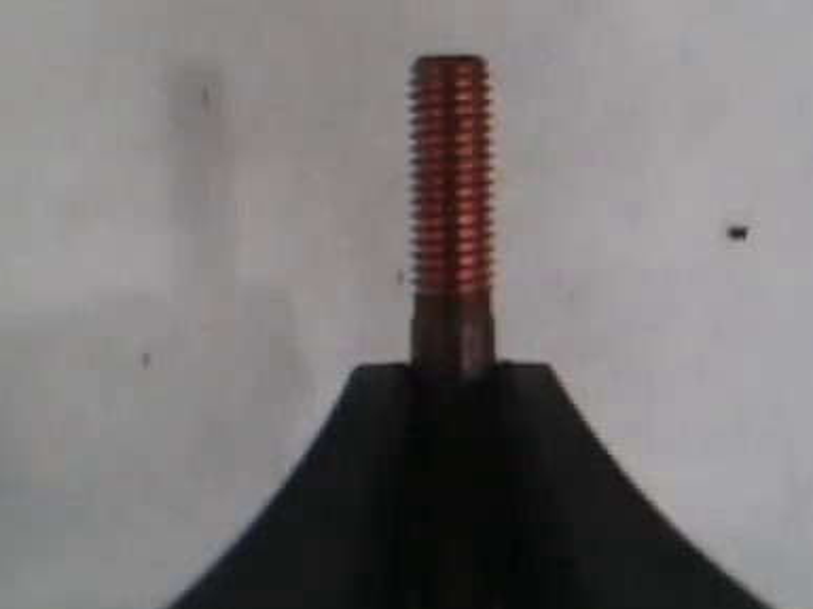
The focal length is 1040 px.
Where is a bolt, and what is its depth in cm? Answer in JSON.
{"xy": [454, 168], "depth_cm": 11.4}
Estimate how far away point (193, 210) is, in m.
0.175
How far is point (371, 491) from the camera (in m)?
0.087
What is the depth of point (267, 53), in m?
0.179
